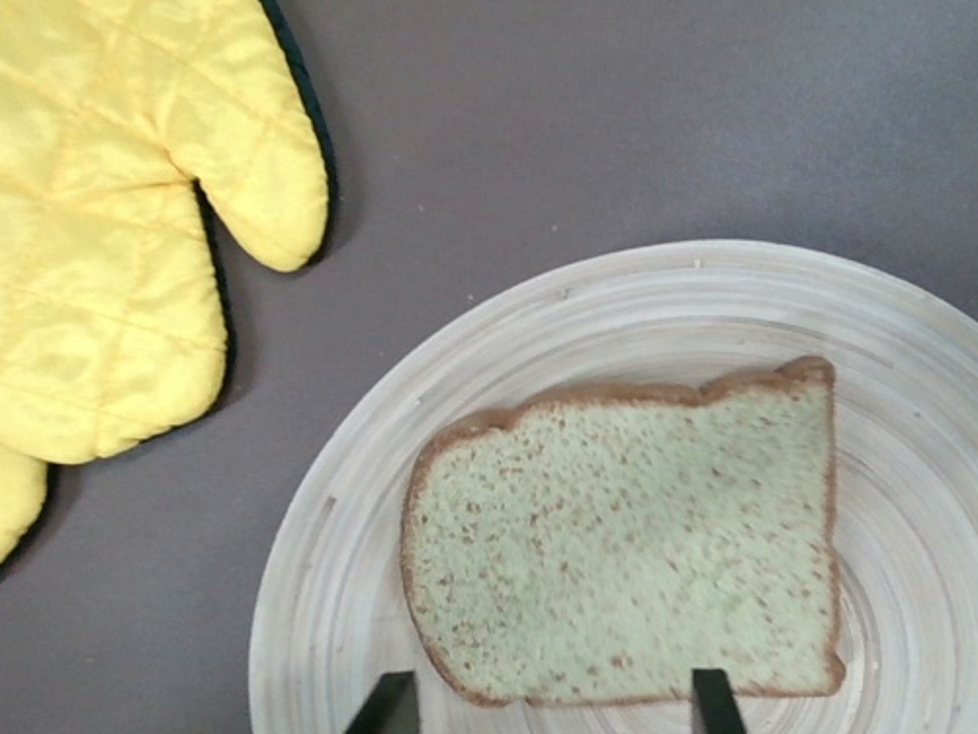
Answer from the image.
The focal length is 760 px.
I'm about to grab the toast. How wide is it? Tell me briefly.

The toast is roughly 0.146 metres across.

